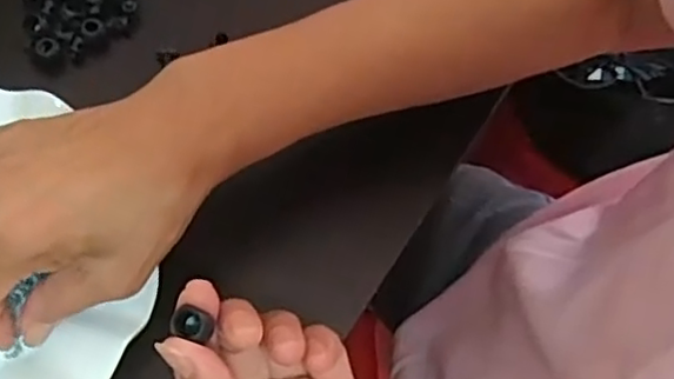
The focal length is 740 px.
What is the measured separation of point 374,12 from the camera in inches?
12.57

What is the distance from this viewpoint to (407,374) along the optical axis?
0.43 m

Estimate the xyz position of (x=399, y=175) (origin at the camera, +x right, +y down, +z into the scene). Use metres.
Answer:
(0.031, -0.007, 0.402)

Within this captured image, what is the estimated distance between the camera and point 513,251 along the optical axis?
0.42 metres

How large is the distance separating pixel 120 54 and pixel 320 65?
14.8cm

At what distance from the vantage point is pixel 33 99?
356 millimetres

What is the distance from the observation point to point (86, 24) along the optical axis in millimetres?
392

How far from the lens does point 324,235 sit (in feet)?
1.27

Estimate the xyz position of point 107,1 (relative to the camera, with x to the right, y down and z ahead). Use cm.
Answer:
(-12.8, -10.5, 39.5)

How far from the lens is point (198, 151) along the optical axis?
29.0 cm

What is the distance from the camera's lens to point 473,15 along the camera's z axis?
0.33 m

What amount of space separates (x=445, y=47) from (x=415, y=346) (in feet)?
0.62

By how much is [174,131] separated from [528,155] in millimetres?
527

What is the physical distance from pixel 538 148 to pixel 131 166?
540 mm

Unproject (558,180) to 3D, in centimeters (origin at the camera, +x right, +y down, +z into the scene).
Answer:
(20.5, -0.9, 75.8)

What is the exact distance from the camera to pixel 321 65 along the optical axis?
0.31 m
